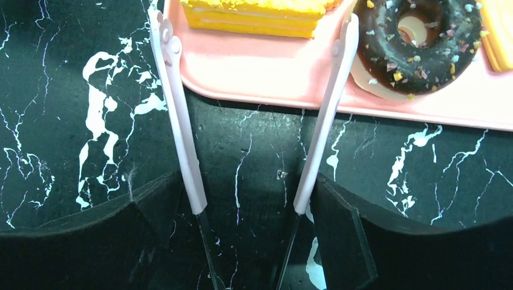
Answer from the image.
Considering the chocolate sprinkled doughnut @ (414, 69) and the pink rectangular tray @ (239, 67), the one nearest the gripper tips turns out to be the pink rectangular tray.
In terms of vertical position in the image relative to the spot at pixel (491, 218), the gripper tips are further up.
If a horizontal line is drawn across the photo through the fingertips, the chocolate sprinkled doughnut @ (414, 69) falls above it.
